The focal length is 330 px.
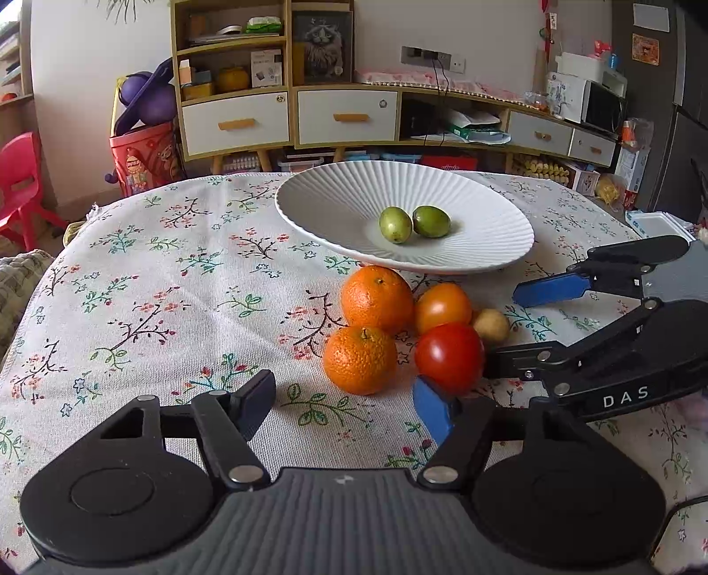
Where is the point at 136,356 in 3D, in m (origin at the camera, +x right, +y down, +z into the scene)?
(-0.123, 0.032, 0.166)

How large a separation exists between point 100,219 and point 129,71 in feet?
3.787

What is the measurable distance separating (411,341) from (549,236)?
24.5 cm

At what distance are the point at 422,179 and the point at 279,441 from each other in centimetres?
28.5

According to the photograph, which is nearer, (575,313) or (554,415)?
(554,415)

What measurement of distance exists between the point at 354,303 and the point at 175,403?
10.8 cm

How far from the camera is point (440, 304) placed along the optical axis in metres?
0.172

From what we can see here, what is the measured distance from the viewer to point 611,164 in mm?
1390

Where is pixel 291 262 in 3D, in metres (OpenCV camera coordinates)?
(-0.039, -0.030, 0.242)

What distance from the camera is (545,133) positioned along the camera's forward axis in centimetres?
120.5

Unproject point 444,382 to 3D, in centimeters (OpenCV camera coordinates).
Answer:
(4.8, 3.8, 15.0)

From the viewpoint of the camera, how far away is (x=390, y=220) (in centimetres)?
25.1

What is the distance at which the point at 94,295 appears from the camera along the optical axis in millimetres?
204

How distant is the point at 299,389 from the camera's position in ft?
0.522

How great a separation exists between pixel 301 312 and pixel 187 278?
96 millimetres

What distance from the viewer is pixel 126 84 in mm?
763

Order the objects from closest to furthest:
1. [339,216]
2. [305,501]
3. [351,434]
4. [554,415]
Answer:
[305,501]
[554,415]
[351,434]
[339,216]

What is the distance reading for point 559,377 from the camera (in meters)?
0.117

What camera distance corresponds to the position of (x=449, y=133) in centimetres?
118.0

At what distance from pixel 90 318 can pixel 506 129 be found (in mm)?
1526

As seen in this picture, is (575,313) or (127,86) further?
(127,86)

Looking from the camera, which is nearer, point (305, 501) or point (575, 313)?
point (305, 501)

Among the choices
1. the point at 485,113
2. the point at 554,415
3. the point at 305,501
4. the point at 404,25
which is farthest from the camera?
the point at 485,113
